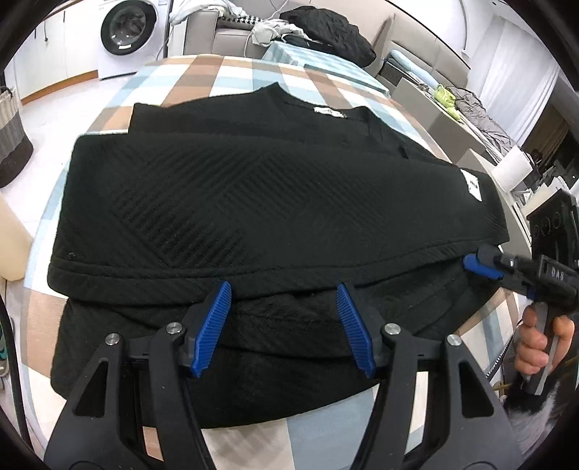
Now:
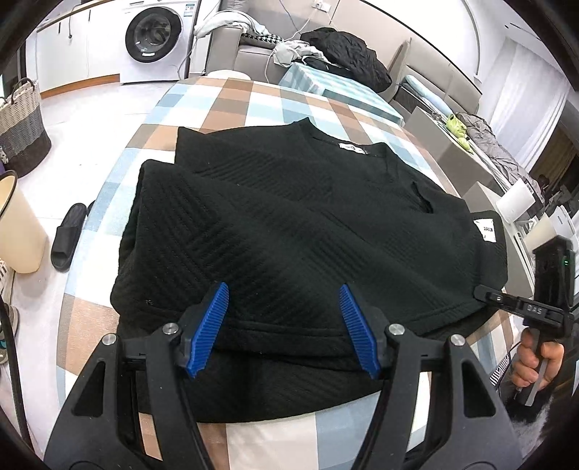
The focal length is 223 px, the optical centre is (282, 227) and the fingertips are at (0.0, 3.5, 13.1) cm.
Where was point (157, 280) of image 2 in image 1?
[95, 259]
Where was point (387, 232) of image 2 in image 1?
[369, 194]
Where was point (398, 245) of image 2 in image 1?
[383, 209]
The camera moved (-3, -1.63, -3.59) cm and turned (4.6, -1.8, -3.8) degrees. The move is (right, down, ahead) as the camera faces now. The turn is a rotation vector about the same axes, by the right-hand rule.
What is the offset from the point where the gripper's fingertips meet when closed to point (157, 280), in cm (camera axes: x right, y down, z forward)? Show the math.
Match in image 1: (95, 259)
Lens distortion: too large to triangulate
Estimated depth ≈ 12.5 cm
Right of the camera ≈ -8.1 cm
Down from the camera ≈ 3.4 cm
Offset = (right, down, depth) - fingertips = (-8.1, 3.4, 12.5) - (0.0, 3.5, 13.1) = (-8.1, -0.1, -0.6) cm
If I closed now, would that point be between the fingertips? no
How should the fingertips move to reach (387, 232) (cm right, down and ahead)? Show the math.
Match in image 1: (369, 194)
Lens distortion: too large to triangulate
Estimated depth ≈ 26.5 cm
Right of the camera ≈ 13.5 cm
Down from the camera ≈ 0.6 cm
Offset = (right, down, depth) - fingertips = (13.5, 0.6, 26.5) - (0.0, 3.5, 13.1) = (13.5, -2.9, 13.4) cm
If I closed now, would that point be between the fingertips? no
